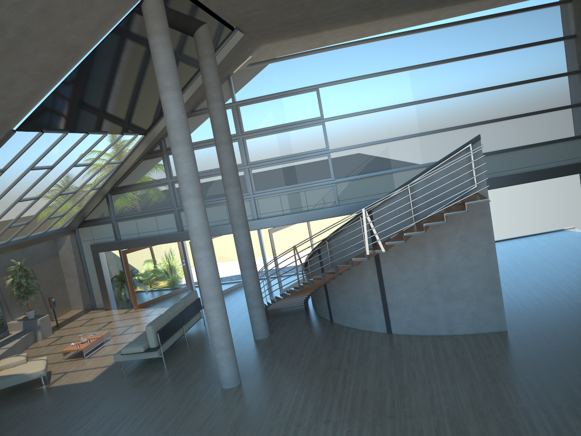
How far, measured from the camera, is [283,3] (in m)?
10.8

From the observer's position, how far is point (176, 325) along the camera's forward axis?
38.1 feet

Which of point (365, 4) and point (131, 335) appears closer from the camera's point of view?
point (365, 4)

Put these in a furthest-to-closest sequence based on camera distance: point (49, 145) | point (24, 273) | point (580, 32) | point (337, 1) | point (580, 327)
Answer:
point (24, 273), point (580, 32), point (337, 1), point (49, 145), point (580, 327)

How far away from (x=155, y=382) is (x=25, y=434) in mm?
2328

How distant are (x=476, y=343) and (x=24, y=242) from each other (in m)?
12.4

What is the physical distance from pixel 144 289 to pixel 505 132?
476 inches

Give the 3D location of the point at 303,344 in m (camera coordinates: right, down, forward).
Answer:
(0.28, 2.64, 10.47)

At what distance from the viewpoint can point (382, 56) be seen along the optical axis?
1409cm

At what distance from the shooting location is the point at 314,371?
29.8ft

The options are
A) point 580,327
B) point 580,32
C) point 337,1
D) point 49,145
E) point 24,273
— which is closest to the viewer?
point 580,327

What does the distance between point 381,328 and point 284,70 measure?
791cm

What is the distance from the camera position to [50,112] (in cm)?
936

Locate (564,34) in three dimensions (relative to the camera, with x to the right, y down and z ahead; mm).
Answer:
(7574, -5078, 13920)

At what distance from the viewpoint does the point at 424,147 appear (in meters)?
14.3

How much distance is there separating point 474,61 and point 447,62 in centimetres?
76

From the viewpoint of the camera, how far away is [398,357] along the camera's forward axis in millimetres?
8992

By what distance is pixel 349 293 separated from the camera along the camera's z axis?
35.3 feet

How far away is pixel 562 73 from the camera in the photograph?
549 inches

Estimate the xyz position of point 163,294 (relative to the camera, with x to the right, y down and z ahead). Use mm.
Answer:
(-4309, 2601, 17021)

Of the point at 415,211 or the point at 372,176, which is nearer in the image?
the point at 415,211

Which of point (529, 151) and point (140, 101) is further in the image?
point (529, 151)

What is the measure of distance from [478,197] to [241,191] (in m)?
5.04
